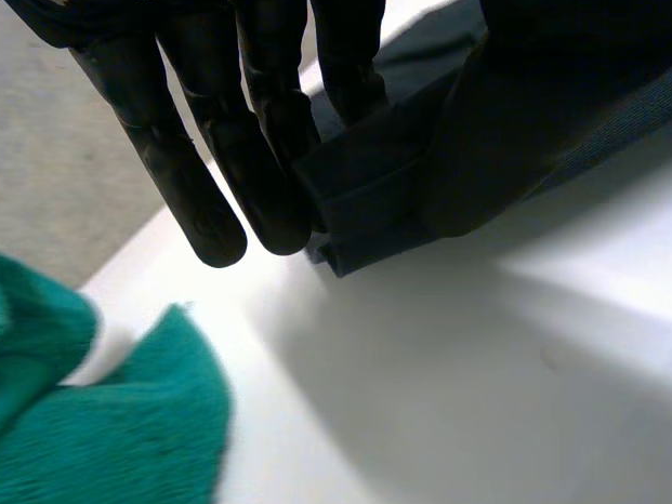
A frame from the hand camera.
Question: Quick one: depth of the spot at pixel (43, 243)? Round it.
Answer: 19 in.

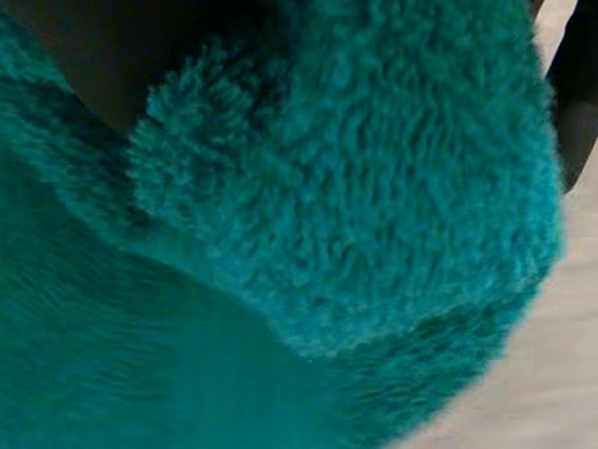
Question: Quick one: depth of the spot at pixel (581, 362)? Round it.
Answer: 19 in.

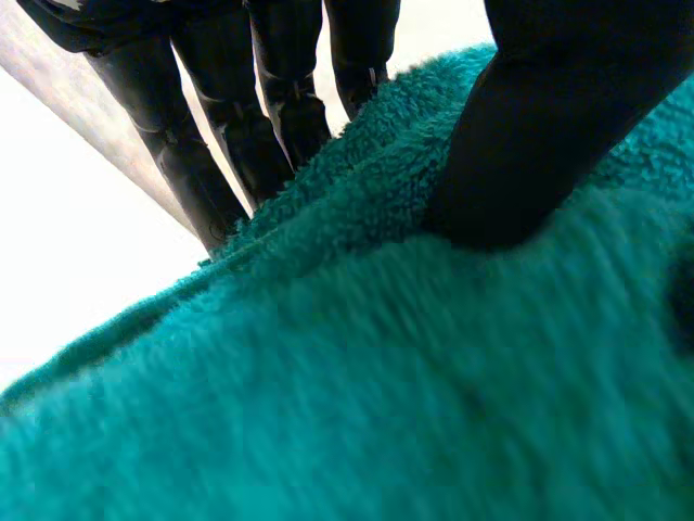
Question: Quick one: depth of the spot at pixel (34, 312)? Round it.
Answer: 17 in.

